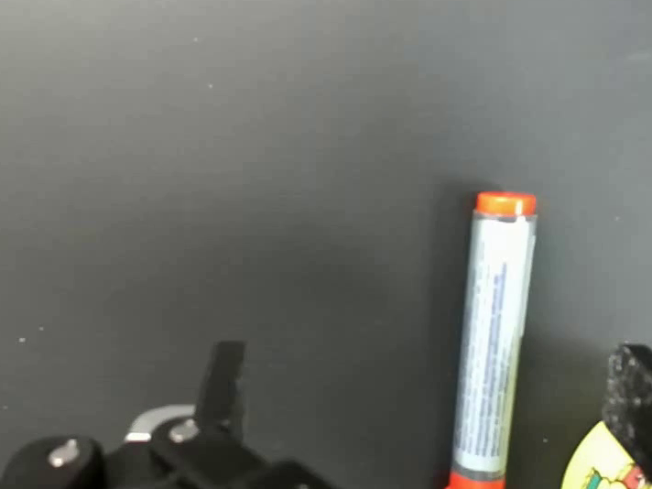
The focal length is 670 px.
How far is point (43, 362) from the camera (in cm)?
22.5
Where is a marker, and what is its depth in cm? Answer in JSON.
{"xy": [503, 216], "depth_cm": 20.0}
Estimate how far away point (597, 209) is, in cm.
21.8
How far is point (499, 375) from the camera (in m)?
0.211
